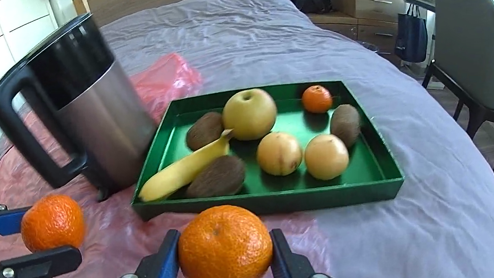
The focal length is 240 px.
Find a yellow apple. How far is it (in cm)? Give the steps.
Position in the image: (251, 111)
Edge pixels: (222, 114), (276, 114)
Apparent size = 276 - 222 = 54 px
True size: about 7.0 cm
Depth = focal length * true size / apparent size = 240 * 7.0 / 54 = 31.1 cm
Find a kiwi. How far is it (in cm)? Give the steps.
Position in the image: (223, 177)
Edge pixels: (195, 178), (244, 173)
Apparent size = sqrt((244 - 195)^2 + (178 - 173)^2) = 49 px
True size: about 5.3 cm
Depth = focal length * true size / apparent size = 240 * 5.3 / 49 = 26.0 cm
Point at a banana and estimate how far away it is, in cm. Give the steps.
Position in the image: (176, 175)
Edge pixels: (140, 198), (228, 143)
Apparent size = sqrt((228 - 140)^2 + (198 - 143)^2) = 104 px
True size: about 11.9 cm
Depth = focal length * true size / apparent size = 240 * 11.9 / 104 = 27.5 cm
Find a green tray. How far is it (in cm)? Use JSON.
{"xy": [306, 194], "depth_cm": 21.3}
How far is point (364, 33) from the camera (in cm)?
120.3
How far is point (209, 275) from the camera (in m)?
0.092
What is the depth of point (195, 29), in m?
0.849
